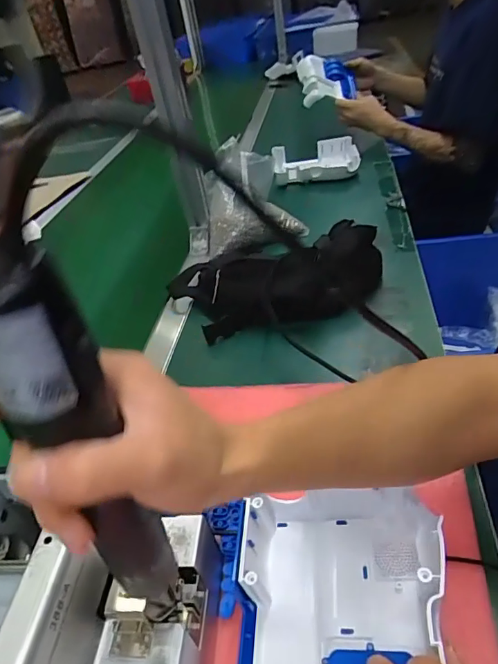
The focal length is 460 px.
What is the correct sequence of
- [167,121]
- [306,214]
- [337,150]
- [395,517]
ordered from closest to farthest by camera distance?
1. [395,517]
2. [167,121]
3. [306,214]
4. [337,150]

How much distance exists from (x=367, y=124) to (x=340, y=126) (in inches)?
2.73

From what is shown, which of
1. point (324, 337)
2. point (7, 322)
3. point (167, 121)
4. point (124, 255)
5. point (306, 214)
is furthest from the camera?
point (124, 255)

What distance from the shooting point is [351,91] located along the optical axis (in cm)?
120.9

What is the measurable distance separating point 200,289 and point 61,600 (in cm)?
49.8

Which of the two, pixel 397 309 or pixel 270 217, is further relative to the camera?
pixel 270 217

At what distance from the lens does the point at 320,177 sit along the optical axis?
1.008 m

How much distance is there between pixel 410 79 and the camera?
1338mm

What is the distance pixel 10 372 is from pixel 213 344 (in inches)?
18.63

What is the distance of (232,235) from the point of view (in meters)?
0.789

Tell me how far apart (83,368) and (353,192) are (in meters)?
0.922

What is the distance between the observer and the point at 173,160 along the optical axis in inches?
34.63

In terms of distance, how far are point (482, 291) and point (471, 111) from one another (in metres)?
0.423

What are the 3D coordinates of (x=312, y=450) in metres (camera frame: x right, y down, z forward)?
(0.036, 0.068, 0.262)

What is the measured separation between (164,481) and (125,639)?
0.162 m

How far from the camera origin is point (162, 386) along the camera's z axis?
0.213 m

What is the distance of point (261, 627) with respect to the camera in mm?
332

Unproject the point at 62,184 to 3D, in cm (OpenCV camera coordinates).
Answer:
(-54.2, -42.8, 133.9)

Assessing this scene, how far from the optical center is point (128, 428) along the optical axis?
195mm

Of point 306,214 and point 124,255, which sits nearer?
point 306,214

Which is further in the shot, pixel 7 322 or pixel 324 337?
pixel 324 337

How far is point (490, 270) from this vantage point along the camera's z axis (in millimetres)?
1118

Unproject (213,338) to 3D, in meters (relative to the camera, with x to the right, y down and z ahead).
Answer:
(-0.048, 0.009, 0.626)
